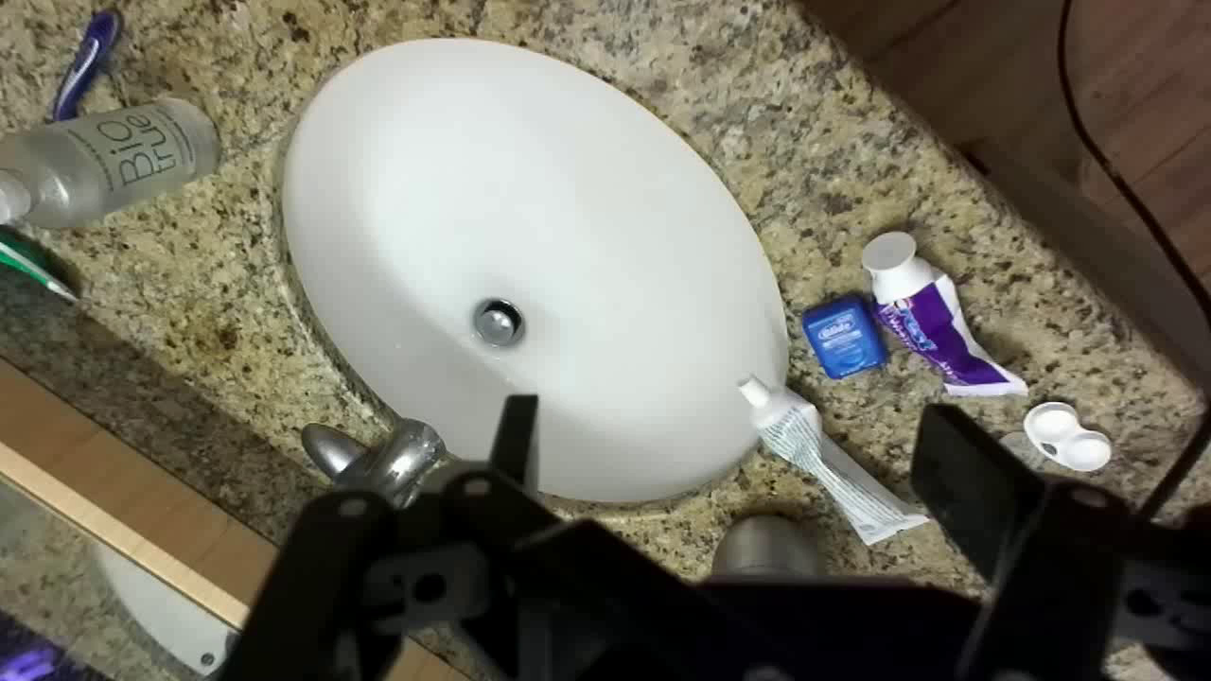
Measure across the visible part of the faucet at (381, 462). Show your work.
Physical size ≈ 12.6 cm
Endpoints: (318, 467), (457, 458)
Apparent size = √((457 − 318)² + (467 − 458)²) = 139 px
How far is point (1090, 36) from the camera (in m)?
1.07
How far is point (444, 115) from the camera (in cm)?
48.3
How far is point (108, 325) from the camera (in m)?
0.63
